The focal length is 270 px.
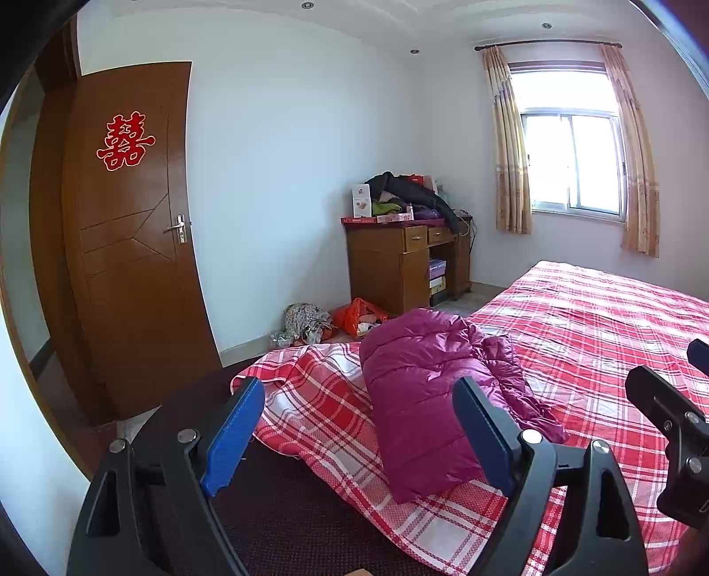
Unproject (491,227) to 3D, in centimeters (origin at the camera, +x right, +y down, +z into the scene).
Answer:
(123.6, -72.0, 224.0)

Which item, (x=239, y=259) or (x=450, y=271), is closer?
(x=239, y=259)

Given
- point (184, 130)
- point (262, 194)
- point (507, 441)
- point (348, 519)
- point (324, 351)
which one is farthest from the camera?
point (262, 194)

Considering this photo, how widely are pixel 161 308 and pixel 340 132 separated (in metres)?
1.722

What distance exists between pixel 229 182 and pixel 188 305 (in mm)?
763

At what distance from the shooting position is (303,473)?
0.263 meters

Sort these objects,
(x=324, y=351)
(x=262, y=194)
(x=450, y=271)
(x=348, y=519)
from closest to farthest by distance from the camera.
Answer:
(x=348, y=519), (x=324, y=351), (x=262, y=194), (x=450, y=271)

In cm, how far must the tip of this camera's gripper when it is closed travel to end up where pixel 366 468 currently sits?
19.8

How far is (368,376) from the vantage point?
0.339 meters

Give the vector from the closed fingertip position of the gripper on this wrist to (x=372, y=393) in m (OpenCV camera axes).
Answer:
(0.016, 0.073, 0.186)

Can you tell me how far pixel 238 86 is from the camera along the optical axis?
1179mm

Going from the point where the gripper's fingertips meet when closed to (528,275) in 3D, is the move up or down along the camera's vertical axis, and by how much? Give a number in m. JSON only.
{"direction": "up", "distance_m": 0.167}

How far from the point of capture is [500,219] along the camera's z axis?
2.077 metres

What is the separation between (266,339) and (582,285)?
1.875m

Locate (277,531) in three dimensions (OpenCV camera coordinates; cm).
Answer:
(-8.1, 22.4, 18.9)

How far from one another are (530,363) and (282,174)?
172.5 centimetres

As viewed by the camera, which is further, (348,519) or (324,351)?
(324,351)

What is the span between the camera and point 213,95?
1.097 metres

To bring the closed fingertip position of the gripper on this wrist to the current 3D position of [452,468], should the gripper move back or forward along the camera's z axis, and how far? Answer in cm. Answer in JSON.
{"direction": "forward", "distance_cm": 6.9}

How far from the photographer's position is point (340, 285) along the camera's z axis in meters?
2.137

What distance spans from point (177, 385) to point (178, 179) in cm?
112.7

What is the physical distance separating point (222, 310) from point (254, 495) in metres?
1.523

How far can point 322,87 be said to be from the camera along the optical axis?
155.3 centimetres

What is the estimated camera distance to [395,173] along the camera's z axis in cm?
223.6

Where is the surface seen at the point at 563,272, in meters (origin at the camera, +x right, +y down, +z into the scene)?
(1.033, -0.163, 1.071)

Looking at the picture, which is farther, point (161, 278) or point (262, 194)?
point (262, 194)

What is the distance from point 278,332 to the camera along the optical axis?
180.8 cm
